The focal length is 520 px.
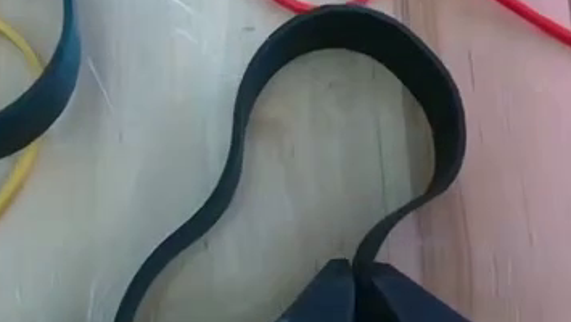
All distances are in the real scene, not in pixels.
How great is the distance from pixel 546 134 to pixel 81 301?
104 mm

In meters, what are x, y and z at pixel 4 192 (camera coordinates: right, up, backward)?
(-0.056, -0.006, -0.107)

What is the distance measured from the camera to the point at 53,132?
0.362 feet

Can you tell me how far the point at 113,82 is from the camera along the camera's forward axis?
0.113m

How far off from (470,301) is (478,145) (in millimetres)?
34

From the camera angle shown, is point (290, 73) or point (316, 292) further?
point (290, 73)

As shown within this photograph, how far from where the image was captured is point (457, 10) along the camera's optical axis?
120 mm

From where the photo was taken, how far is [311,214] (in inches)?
4.26

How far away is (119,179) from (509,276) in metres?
0.083

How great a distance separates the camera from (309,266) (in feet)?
0.346

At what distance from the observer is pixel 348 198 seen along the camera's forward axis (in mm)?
109

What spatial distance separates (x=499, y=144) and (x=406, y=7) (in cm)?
3.7

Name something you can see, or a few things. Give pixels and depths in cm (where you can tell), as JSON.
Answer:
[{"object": "worktop", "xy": [192, 187], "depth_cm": 10.9}, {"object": "wide black rubber band", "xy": [240, 140]}]

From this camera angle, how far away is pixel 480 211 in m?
0.109

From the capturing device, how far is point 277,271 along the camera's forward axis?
0.345 feet

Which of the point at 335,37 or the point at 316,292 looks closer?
the point at 316,292

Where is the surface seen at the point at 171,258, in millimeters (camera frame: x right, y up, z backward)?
(-23, -20, -105)
